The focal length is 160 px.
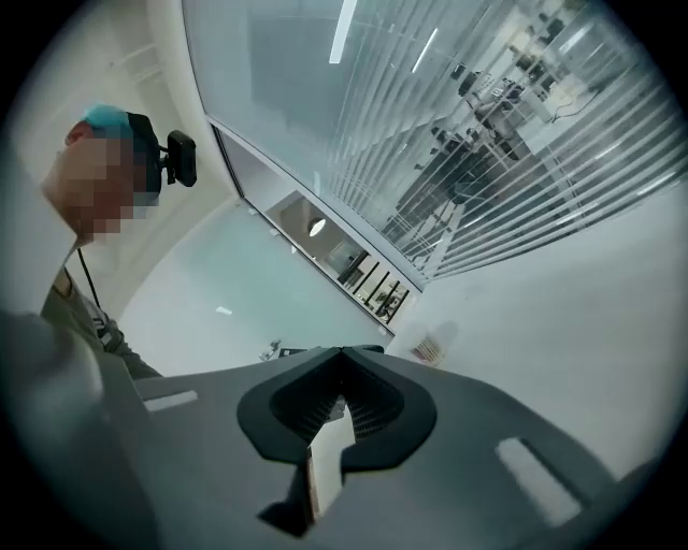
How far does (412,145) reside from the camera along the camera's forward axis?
27.9 centimetres

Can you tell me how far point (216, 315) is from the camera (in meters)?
1.188

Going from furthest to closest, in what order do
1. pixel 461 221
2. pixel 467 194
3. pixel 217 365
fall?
pixel 217 365, pixel 461 221, pixel 467 194

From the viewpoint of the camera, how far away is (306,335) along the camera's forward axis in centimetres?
133.9

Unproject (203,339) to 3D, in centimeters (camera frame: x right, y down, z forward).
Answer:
(-125.0, 63.4, 110.7)

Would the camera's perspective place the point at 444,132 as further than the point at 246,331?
No

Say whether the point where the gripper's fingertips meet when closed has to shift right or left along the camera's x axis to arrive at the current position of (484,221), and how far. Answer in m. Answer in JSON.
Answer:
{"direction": "right", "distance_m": 0.316}

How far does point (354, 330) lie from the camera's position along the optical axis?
145.1 cm

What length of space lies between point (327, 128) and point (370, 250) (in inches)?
17.54

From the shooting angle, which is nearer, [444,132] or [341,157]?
[444,132]

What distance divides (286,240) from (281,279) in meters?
0.389

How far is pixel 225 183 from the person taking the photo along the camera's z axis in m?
1.380

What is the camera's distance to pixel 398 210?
437 mm

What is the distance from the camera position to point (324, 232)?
4.378 m

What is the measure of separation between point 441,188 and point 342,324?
52.98 inches

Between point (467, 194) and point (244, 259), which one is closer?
point (467, 194)

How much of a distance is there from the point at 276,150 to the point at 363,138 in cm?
42.1

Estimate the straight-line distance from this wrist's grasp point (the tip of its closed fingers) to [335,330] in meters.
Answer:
1.400

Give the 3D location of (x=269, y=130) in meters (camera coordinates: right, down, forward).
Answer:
(-0.287, -0.532, 0.477)

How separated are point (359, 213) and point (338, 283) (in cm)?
104.0

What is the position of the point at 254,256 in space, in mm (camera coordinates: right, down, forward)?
(-832, -118, 1387)

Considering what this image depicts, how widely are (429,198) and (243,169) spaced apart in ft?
5.242

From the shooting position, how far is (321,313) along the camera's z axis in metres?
1.421

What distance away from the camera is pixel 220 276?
4.167ft

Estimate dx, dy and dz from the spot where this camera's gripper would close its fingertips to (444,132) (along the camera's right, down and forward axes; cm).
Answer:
(19.3, -30.6, 11.2)

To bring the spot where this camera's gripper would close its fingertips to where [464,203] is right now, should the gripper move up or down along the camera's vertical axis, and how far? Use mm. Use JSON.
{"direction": "up", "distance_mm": 196}

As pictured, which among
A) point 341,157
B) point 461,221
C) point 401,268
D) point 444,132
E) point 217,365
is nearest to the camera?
point 444,132
